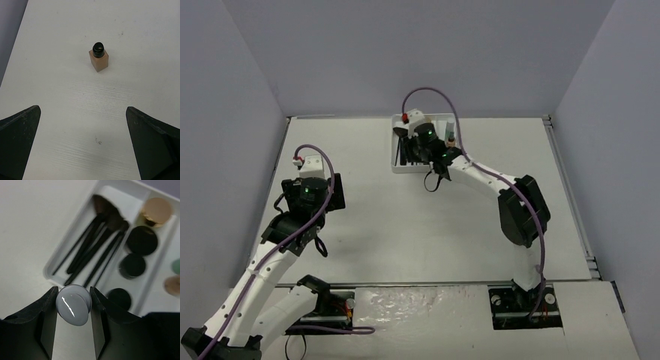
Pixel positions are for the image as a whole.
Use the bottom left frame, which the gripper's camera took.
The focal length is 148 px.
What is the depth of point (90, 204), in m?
0.318
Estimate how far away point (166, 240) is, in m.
0.314
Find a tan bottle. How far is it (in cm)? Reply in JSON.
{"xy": [178, 284], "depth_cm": 25.6}
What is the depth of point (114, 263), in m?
0.296
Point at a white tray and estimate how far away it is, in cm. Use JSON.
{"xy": [64, 243], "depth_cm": 29.0}
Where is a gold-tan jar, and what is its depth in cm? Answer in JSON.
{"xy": [156, 212], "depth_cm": 28.0}
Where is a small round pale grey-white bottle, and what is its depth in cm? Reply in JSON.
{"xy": [73, 304], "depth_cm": 10.9}
